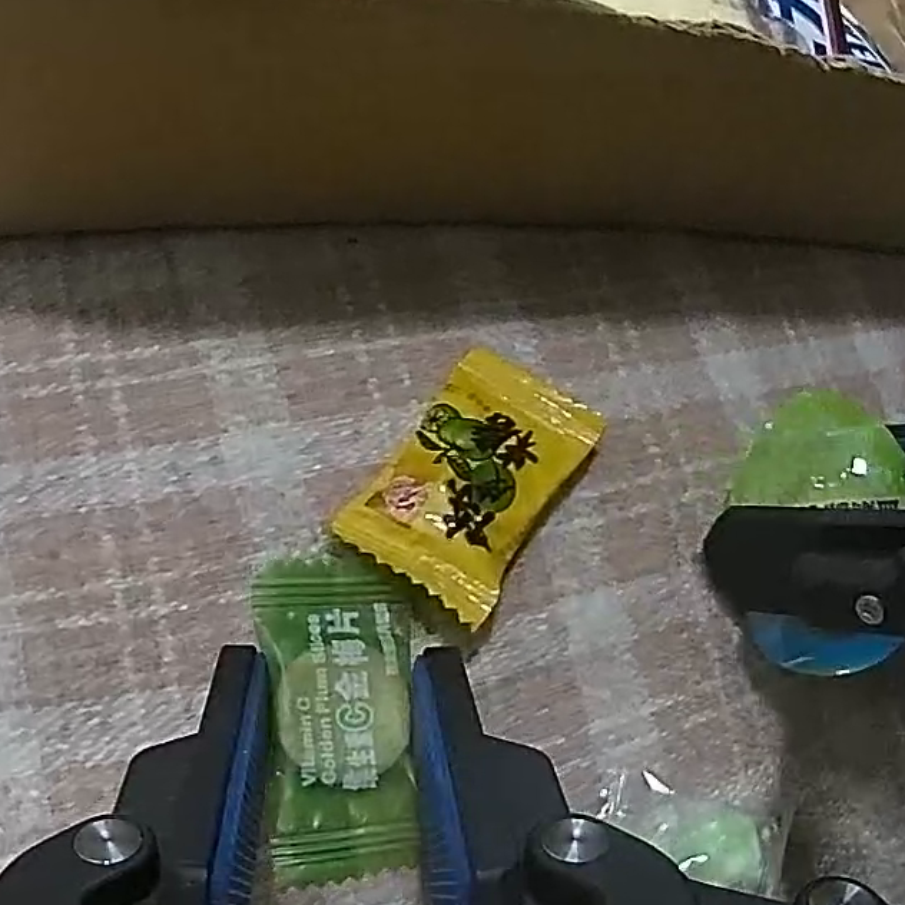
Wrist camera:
The green wrapper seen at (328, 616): which way does the yellow candy packet have to move to get there, right or left? Return JSON.
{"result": "left"}
Toward the green wrapper in the image: is the yellow candy packet moved up or down? Return JSON.
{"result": "down"}
in the frame, does the cardboard box seen at (66, 92) sit left or right of the yellow candy packet? Return JSON.
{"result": "left"}
In this photo, which way must the yellow candy packet travel vertically to reach the cardboard box seen at (66, 92): up or down? Return JSON.
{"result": "up"}
Does the yellow candy packet have a width below 1 centimetre? Return JSON.
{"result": false}
